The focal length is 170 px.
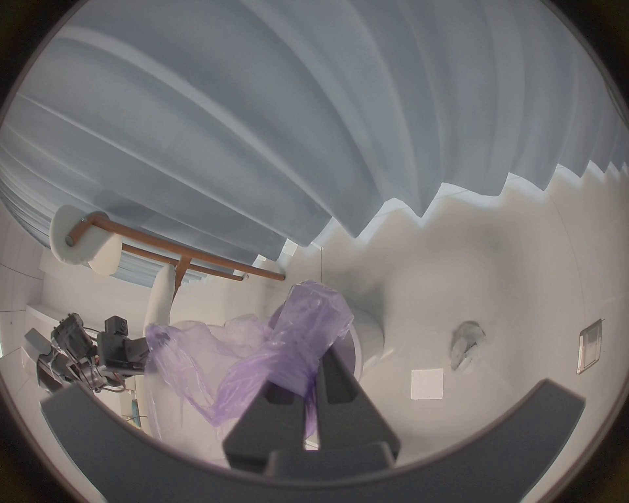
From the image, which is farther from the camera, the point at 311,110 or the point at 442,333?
the point at 442,333

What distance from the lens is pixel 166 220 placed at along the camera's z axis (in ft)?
1.655

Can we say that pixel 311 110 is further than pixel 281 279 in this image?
No

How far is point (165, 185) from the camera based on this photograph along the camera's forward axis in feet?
1.175

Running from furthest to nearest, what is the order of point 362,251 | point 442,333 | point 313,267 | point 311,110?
point 313,267 > point 362,251 > point 442,333 > point 311,110

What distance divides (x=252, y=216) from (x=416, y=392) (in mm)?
632

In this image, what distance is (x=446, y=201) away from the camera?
1.359 ft

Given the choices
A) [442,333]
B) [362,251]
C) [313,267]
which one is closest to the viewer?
[442,333]

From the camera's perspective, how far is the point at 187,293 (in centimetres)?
145.1

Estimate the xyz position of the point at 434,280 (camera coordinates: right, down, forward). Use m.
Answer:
(0.312, 0.071, 0.381)

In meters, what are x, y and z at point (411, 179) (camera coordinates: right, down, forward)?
(0.204, -0.154, 0.311)

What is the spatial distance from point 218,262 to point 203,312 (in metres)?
0.906

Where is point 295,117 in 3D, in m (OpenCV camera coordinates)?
(-0.031, -0.221, 0.231)

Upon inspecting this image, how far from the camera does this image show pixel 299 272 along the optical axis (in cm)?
66.9

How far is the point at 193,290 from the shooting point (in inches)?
53.66

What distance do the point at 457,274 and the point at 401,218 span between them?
0.767 ft

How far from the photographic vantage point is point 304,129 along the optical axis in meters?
0.252

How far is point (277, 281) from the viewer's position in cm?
73.0

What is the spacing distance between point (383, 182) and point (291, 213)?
28.1 cm

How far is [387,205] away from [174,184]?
0.643m

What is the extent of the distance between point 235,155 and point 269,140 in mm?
155

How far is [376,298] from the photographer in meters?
0.461

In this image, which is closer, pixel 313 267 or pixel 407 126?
pixel 407 126
